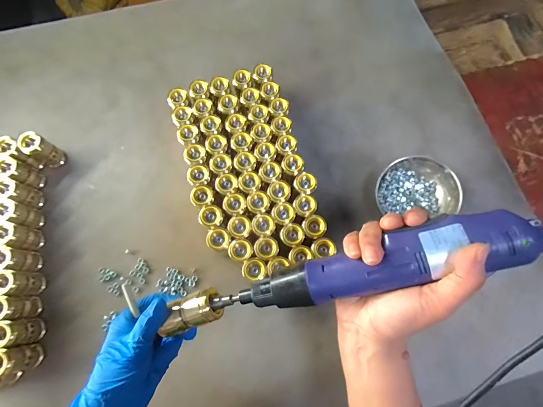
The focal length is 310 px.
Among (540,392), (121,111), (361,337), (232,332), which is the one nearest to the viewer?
(361,337)

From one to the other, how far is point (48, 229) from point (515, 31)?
2.966ft

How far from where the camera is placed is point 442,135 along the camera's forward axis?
51.5 cm

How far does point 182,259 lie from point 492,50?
67.8 centimetres

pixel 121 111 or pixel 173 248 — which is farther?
pixel 121 111

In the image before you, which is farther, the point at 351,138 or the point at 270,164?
the point at 351,138

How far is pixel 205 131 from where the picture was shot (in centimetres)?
46.5

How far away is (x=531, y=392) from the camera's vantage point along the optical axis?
0.905m

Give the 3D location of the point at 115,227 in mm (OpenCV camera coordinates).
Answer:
(-237, 37, 481)

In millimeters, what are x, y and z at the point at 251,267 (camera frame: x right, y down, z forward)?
(-26, 83, 406)

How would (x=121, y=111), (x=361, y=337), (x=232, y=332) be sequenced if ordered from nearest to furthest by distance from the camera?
(x=361, y=337) → (x=232, y=332) → (x=121, y=111)

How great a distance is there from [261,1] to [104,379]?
622 mm

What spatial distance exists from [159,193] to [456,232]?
1.379ft

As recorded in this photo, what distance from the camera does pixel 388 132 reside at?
51.5cm

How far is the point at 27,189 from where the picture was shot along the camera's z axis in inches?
18.61

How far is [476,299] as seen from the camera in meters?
0.444

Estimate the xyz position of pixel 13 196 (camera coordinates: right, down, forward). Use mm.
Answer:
(-361, -9, 447)

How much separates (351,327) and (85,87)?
0.559m

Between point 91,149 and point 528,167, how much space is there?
710 mm

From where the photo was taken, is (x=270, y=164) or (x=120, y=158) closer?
(x=270, y=164)

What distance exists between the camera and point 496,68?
560 mm

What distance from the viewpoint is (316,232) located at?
1.376 feet

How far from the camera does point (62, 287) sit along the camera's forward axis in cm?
44.1
